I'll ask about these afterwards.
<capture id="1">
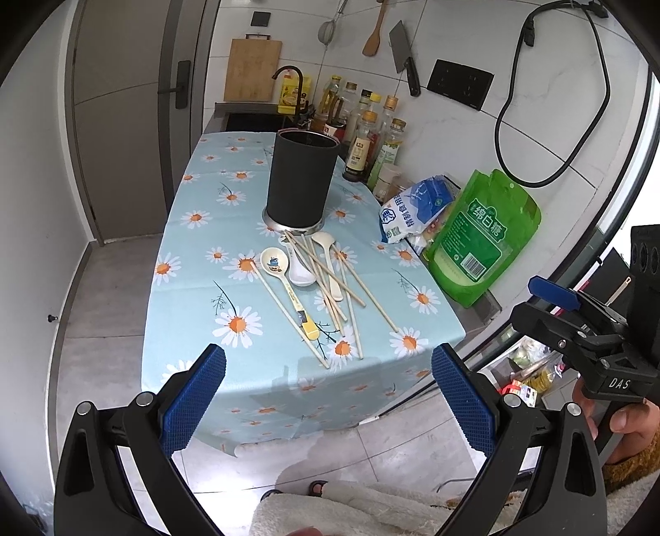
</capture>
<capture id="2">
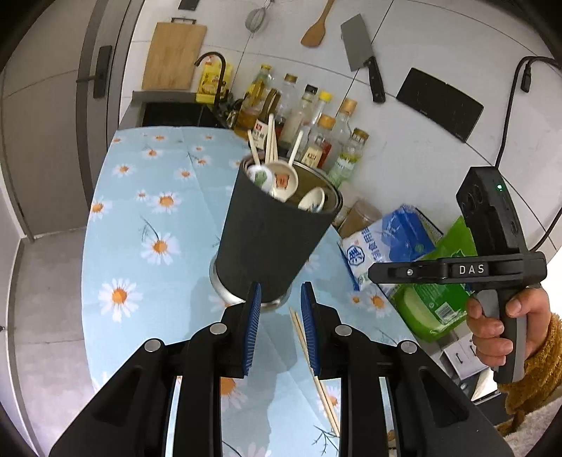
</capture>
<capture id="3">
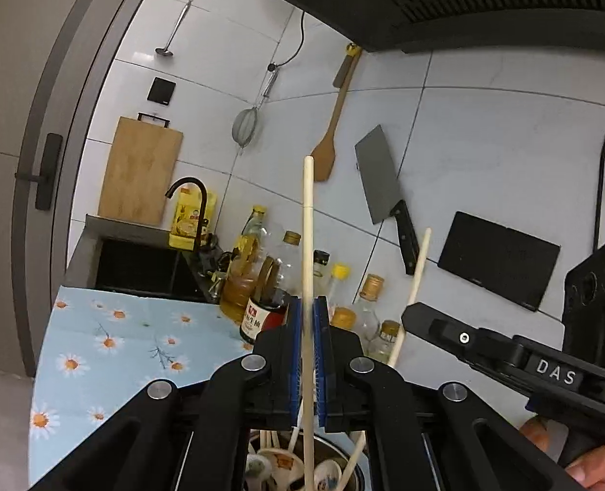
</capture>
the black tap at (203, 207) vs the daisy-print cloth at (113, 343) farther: black tap
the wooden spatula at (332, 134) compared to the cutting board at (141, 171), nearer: wooden spatula
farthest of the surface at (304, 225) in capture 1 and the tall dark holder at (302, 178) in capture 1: surface at (304, 225) in capture 1
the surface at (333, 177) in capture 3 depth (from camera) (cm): 64.9
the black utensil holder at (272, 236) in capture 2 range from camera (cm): 18.8
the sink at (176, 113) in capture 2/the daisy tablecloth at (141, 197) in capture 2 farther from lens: sink
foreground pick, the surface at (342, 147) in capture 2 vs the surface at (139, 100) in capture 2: surface at (342, 147) in capture 2
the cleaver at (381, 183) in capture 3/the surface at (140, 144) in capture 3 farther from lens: surface at (140, 144) in capture 3
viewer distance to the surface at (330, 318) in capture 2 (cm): 8.8
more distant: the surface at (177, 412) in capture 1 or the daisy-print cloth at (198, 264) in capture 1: daisy-print cloth at (198, 264) in capture 1
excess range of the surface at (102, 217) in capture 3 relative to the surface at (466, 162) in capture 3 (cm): 51.7
